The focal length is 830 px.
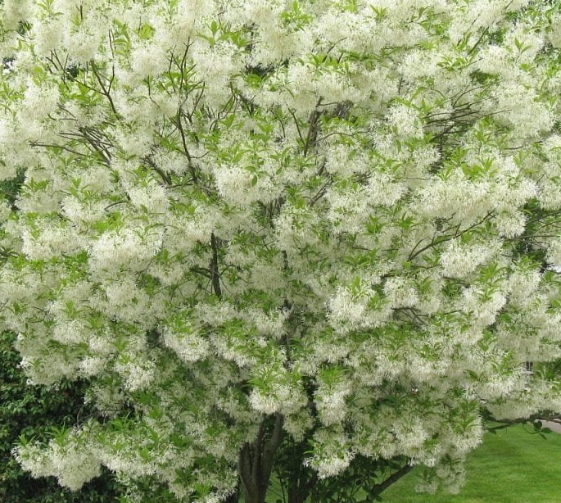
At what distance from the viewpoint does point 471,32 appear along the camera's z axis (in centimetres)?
654

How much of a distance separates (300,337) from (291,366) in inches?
22.0

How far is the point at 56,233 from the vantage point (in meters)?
6.35

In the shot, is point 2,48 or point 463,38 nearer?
point 463,38

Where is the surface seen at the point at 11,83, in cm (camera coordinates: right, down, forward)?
(-236, -147, 722)

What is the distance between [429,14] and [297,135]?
143 centimetres

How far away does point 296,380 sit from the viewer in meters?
6.03

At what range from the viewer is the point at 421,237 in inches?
243

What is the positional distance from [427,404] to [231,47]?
129 inches

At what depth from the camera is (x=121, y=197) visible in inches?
264

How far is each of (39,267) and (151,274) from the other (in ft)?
3.19

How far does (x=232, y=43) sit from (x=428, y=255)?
217cm

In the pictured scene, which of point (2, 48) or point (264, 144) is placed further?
point (2, 48)

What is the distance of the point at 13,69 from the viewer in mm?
7604

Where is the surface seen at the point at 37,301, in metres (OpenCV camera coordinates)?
(-2.06, 0.43, 7.06)

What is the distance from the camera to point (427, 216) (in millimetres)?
5983

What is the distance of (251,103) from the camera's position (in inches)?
278

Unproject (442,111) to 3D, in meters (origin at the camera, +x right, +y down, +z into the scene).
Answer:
(1.27, -1.10, 6.40)

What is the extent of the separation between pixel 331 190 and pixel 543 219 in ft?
7.28

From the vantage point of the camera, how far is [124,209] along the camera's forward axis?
647 cm
